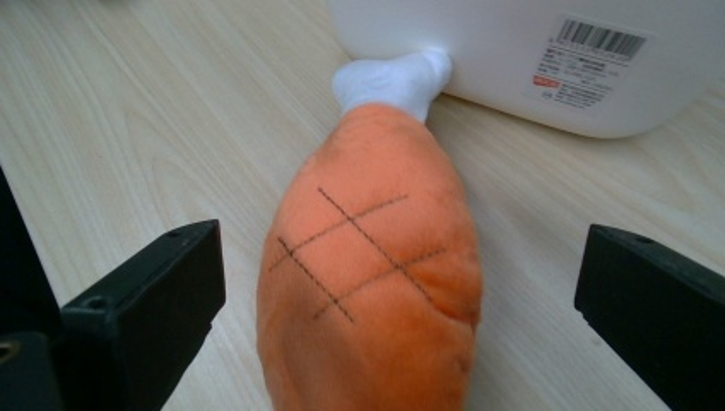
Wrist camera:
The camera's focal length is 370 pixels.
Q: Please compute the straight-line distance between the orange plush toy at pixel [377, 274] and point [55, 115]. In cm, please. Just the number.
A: 22.4
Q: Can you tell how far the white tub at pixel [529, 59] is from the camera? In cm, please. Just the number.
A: 14.0
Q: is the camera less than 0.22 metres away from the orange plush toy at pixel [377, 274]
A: Yes.
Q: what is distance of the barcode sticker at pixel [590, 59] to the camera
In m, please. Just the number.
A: 0.128
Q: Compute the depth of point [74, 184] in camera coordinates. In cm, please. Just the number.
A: 19.4
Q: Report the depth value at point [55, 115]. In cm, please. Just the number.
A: 21.5
